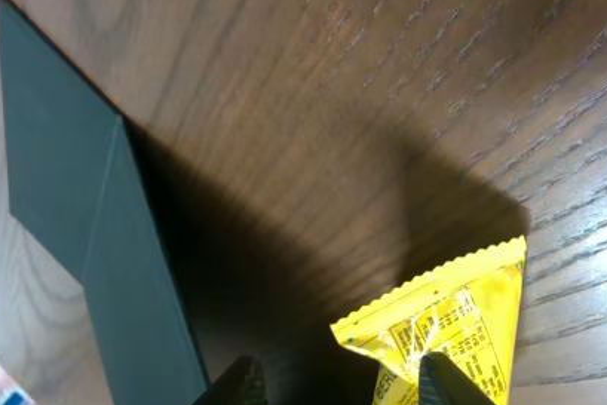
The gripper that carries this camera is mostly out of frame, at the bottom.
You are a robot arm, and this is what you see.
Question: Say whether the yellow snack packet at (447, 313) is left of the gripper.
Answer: No.

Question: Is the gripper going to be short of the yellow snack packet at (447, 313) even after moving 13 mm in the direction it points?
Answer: Yes.

